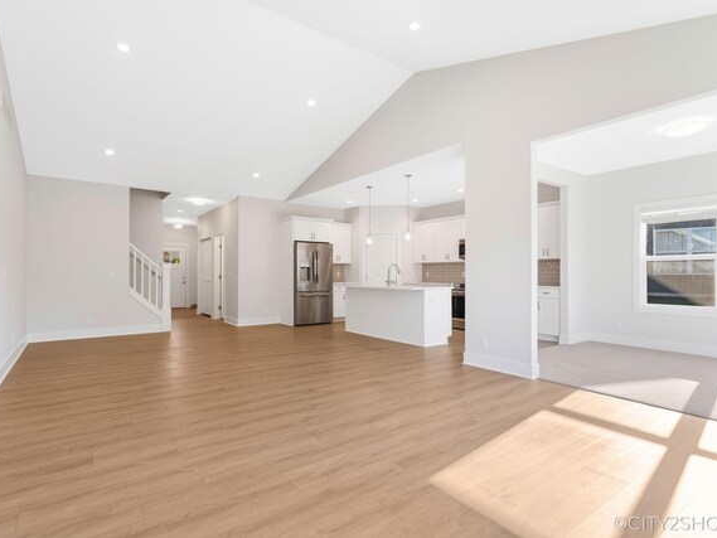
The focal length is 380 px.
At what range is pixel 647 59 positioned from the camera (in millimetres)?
3497

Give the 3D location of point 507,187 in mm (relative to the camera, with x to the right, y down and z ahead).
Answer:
(1724, -954, 4491)

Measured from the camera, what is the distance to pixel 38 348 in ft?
19.2

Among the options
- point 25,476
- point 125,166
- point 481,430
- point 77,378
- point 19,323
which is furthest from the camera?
point 125,166

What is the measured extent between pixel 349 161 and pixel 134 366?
4.69 metres

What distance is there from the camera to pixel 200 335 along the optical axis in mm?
7152

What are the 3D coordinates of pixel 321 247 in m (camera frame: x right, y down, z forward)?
(-0.86, -0.50, 8.85)

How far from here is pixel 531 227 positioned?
427 cm

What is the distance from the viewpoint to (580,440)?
271 centimetres

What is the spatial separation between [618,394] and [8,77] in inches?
300

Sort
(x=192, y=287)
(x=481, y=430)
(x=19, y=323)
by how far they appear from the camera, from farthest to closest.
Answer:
(x=192, y=287) > (x=19, y=323) > (x=481, y=430)

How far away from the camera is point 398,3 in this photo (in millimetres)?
3582

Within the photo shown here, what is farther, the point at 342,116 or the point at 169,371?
the point at 342,116

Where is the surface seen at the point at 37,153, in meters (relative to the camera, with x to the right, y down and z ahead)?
(-5.14, -1.85, 5.97)

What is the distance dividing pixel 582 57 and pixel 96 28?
5122 millimetres

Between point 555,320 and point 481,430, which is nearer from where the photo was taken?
point 481,430

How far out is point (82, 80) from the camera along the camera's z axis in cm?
470

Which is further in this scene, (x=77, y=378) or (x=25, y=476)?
(x=77, y=378)

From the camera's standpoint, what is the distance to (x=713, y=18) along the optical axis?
125 inches

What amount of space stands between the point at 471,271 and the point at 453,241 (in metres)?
3.92

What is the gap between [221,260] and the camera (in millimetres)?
9577

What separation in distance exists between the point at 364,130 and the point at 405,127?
1065mm

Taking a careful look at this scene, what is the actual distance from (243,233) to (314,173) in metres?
2.10
